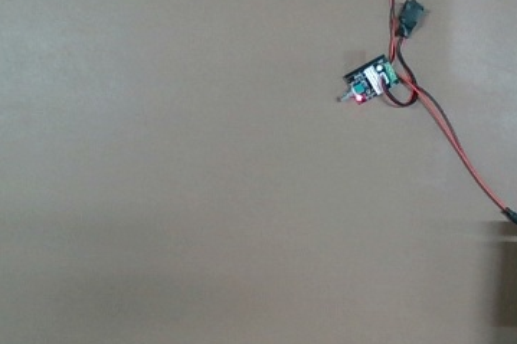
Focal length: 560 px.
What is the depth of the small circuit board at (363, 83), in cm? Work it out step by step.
Physical span ≈ 6.1 cm
Edge pixels: (341, 95), (392, 69)
Span in pixels = √((392 - 341)² + (95 - 69)²) = 57 px
Distance from the camera = focal length × physical span / span in pixels = 560 × 6.1 / 57 = 59.9 cm
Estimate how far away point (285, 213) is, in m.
0.61
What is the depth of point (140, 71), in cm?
60.5
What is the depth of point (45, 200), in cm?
61.5
